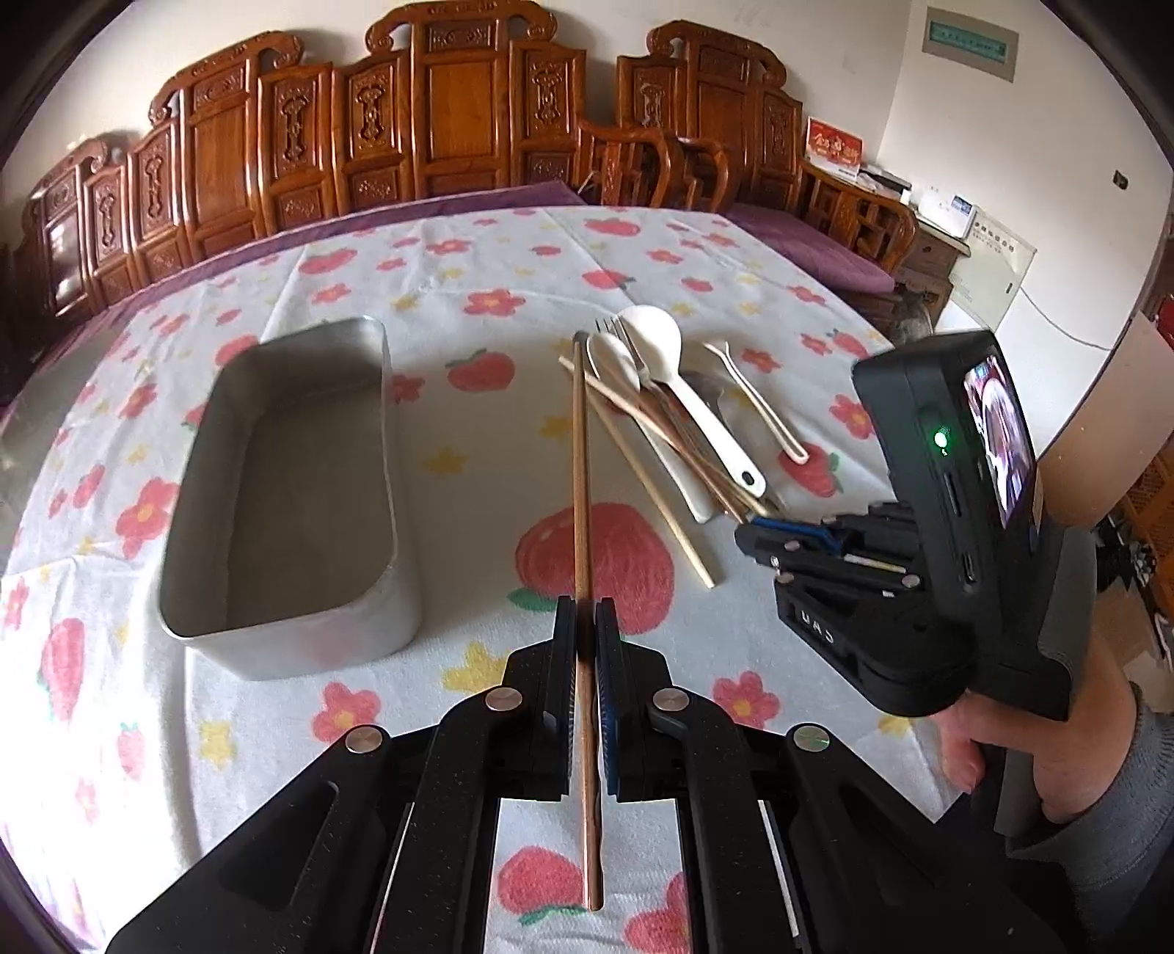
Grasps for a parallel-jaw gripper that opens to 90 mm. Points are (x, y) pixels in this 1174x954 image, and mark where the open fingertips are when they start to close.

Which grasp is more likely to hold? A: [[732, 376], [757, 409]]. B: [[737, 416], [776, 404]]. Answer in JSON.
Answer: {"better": "B", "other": "too_narrow"}

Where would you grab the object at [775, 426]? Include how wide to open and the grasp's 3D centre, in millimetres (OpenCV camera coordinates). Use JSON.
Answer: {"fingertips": [[723, 395], [763, 390]], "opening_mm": 40, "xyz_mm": [119, -80, 320]}

